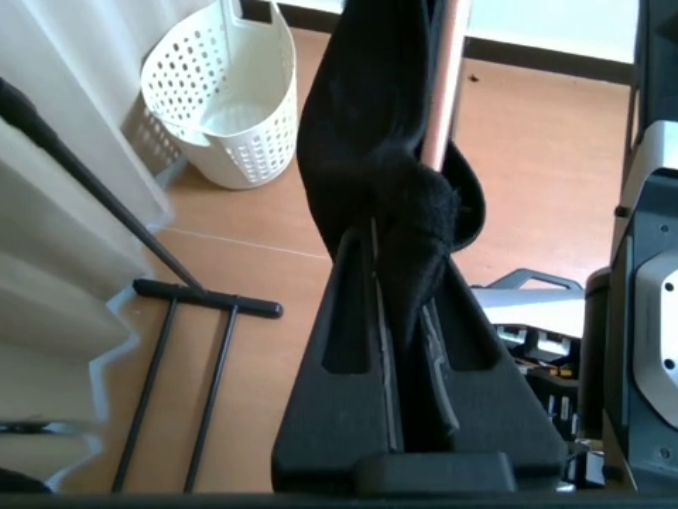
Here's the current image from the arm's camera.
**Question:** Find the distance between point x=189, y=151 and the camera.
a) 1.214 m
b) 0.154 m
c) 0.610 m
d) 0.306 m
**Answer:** a

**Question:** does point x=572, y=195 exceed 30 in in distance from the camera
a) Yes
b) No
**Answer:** a

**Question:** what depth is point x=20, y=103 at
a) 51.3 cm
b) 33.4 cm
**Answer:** a

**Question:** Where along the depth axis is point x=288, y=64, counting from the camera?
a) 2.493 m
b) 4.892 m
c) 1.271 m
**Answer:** c

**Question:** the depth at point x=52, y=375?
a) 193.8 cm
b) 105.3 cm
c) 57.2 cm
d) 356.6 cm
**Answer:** b

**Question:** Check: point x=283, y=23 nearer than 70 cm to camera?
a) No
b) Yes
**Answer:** a

